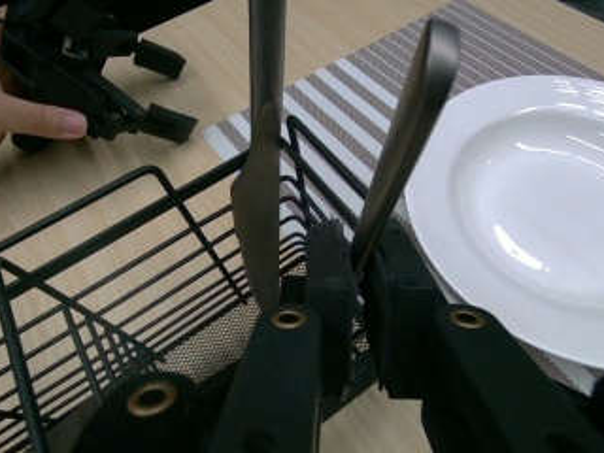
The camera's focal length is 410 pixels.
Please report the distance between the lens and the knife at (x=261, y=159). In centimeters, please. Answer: Measured from the camera, the knife at (x=261, y=159) is 15.3 cm away.
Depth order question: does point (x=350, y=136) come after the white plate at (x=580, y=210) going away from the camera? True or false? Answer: true
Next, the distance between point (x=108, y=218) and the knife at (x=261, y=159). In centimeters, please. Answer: The real-world distance between point (x=108, y=218) and the knife at (x=261, y=159) is approximately 20.0 cm.
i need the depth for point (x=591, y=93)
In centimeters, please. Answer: The range from the camera to point (x=591, y=93) is 28.3 cm.
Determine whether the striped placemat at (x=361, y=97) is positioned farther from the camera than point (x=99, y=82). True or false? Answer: true
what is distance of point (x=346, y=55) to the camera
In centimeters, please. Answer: In this image, the depth of point (x=346, y=55) is roughly 38.1 cm.
